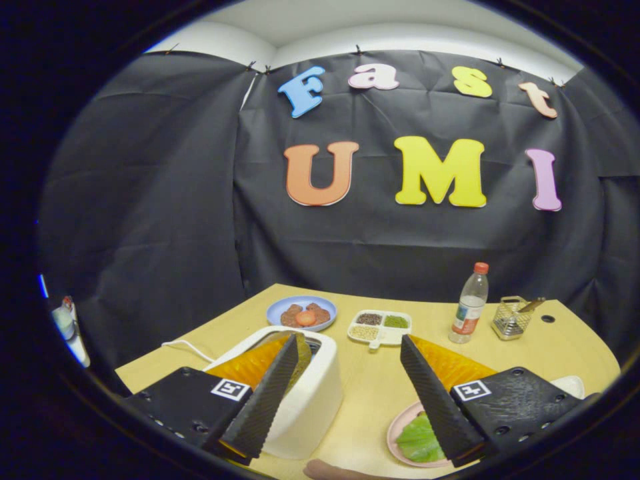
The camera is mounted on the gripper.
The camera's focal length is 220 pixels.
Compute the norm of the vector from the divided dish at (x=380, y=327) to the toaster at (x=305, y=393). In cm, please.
39.8 centimeters
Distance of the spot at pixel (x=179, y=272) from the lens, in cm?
70.6 centimeters
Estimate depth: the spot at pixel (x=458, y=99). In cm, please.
57.5 centimeters
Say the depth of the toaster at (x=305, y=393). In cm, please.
15.5 centimeters
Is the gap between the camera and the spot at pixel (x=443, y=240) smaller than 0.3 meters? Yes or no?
no
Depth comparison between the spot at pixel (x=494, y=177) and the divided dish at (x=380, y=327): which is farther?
the spot at pixel (x=494, y=177)
